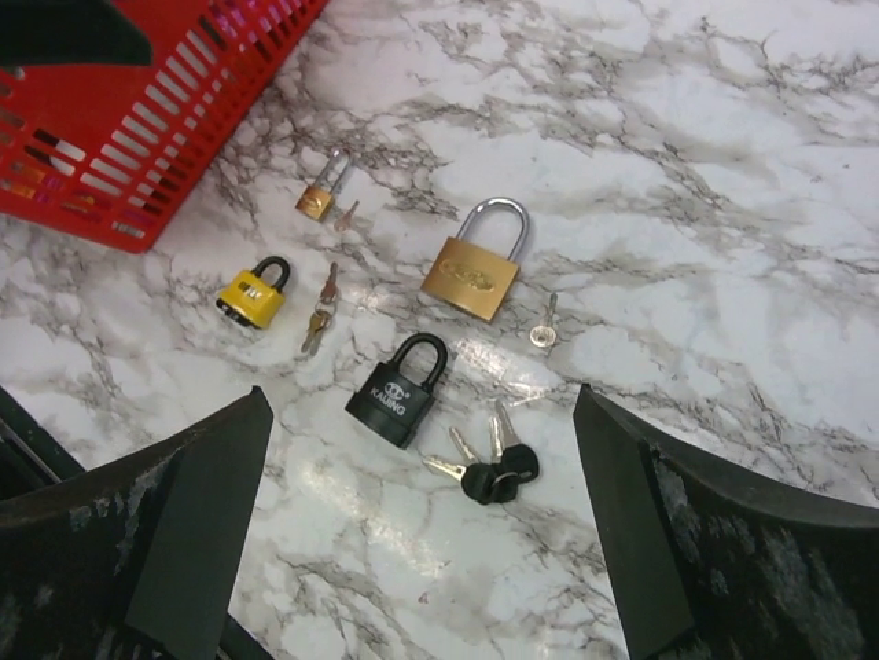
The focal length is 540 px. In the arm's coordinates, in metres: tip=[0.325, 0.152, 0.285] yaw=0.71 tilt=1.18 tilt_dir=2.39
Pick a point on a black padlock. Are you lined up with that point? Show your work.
Black padlock: pixel (389, 404)
Spot straight below the gripper: (532, 460)
Offset right in the picture ~ -0.103 m
Offset up in the picture ~ 0.044 m
Picture right, in the arm's axes = (cos(yaw), sin(yaw)) = (cos(0.71), sin(0.71)) = (0.758, 0.652)
Picture up, in the arm's axes = (-sin(yaw), cos(yaw)) = (-0.652, 0.758)
Move = offset right * picture right + offset up * picture up = -0.103 * (0.758, 0.652) + 0.044 * (-0.652, 0.758) = (-0.107, -0.034) m
Goal = tip + move = (0.325, 0.152) + (-0.107, -0.034) = (0.218, 0.118) m
Length of the move = sqrt((-0.107)**2 + (-0.034)**2) = 0.112 m
Lined up (within 0.02 m)? 0.112 >= 0.02, so no
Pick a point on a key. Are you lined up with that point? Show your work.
Key: pixel (511, 454)
Spot straight below the gripper: (532, 460)
Offset right in the picture ~ -0.015 m
Offset up in the picture ~ 0.005 m
Picture right, in the arm's axes = (cos(yaw), sin(yaw)) = (cos(0.71), sin(0.71)) = (0.758, 0.652)
Picture up, in the arm's axes = (-sin(yaw), cos(yaw)) = (-0.652, 0.758)
Move = offset right * picture right + offset up * picture up = -0.015 * (0.758, 0.652) + 0.005 * (-0.652, 0.758) = (-0.015, -0.006) m
Goal = tip + move = (0.325, 0.152) + (-0.015, -0.006) = (0.310, 0.146) m
Length of the move = sqrt((-0.015)**2 + (-0.006)**2) = 0.016 m
Lined up (within 0.02 m)? 0.016 < 0.02, so yes
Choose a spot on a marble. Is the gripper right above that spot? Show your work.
Marble: pixel (684, 145)
Spot straight below the gripper: (532, 460)
Offset right in the picture ~ 0.134 m
Offset up in the picture ~ 0.239 m
Picture right, in the arm's axes = (cos(yaw), sin(yaw)) = (cos(0.71), sin(0.71)) = (0.758, 0.652)
Picture up, in the arm's axes = (-sin(yaw), cos(yaw)) = (-0.652, 0.758)
Move = offset right * picture right + offset up * picture up = 0.134 * (0.758, 0.652) + 0.239 * (-0.652, 0.758) = (-0.054, 0.269) m
Goal = tip + move = (0.325, 0.152) + (-0.054, 0.269) = (0.271, 0.421) m
Length of the move = sqrt((-0.054)**2 + 0.269**2) = 0.274 m
Lined up (within 0.02 m)? 0.274 >= 0.02, so no
